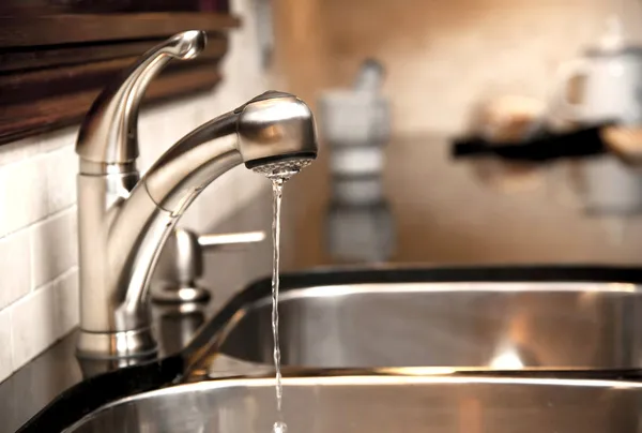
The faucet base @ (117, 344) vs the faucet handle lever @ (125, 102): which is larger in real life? The faucet handle lever is the larger one.
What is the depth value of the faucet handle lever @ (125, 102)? Around 112.4 cm.
